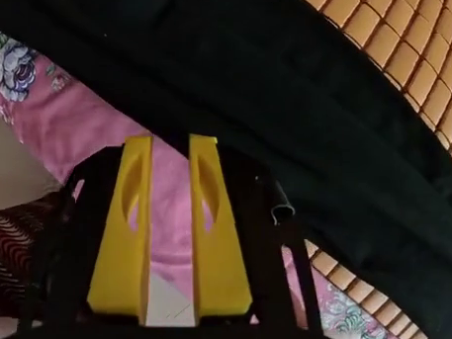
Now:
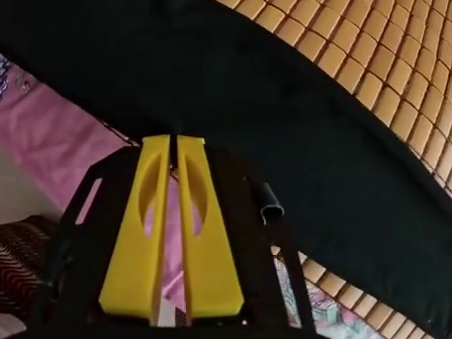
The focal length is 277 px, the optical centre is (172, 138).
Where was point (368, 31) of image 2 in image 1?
out of view
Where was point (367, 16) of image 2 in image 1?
out of view
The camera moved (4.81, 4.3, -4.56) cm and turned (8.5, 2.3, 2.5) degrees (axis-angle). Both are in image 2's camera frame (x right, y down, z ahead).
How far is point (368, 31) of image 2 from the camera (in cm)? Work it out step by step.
Same point in image 1: out of view, so can't triangulate
Depth ~ 22.6 cm
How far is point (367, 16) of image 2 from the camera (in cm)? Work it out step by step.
Same point in image 1: out of view, so can't triangulate
Depth ~ 23.1 cm
